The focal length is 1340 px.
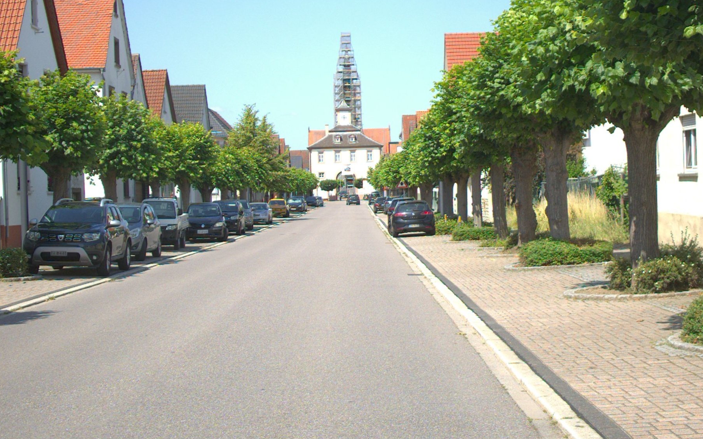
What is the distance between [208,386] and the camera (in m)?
10.6

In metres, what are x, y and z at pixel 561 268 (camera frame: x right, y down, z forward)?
(3.94, 0.92, 25.10)

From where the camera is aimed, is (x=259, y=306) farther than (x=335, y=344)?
Yes

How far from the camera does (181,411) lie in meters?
9.38

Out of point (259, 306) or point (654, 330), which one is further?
point (259, 306)

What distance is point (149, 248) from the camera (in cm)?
3625

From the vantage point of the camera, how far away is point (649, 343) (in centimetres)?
1290

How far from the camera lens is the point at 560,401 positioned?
385 inches

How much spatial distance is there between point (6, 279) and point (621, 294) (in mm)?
13301

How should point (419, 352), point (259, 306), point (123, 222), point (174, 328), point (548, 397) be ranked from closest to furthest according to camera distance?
point (548, 397)
point (419, 352)
point (174, 328)
point (259, 306)
point (123, 222)

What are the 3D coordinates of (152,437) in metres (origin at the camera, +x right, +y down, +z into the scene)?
(-1.24, 1.35, 8.35)

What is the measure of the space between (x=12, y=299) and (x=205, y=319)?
5.96 m

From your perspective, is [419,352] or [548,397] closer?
[548,397]

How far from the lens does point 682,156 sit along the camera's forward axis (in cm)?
3073

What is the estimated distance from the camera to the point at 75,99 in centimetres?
3293

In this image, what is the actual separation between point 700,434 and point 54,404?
15.0ft

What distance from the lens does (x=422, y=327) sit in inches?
614

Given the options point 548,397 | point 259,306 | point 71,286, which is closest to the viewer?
point 548,397

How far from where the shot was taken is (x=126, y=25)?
61212mm

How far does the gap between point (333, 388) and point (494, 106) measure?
49.0ft

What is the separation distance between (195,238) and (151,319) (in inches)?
1182

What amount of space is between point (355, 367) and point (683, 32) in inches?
166

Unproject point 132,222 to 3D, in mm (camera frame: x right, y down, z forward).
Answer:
(-4901, 54, 29959)
